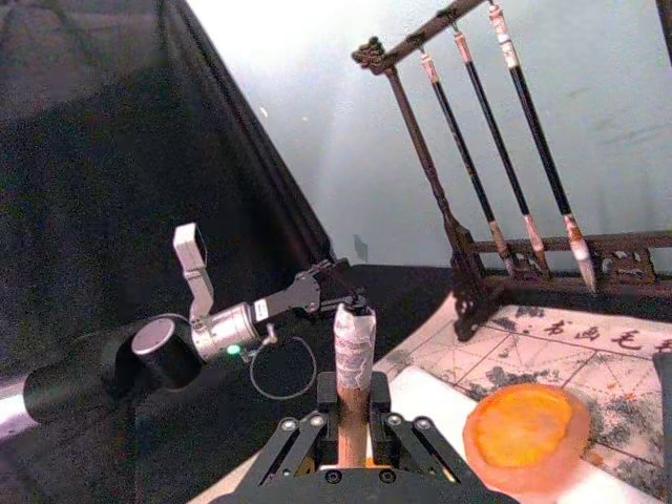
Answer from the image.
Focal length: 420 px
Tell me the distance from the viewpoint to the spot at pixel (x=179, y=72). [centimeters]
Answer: 103.6
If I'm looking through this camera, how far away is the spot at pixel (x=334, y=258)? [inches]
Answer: 45.4
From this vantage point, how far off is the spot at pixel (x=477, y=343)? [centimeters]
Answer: 49.4
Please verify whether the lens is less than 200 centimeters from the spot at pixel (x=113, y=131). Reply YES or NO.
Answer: YES
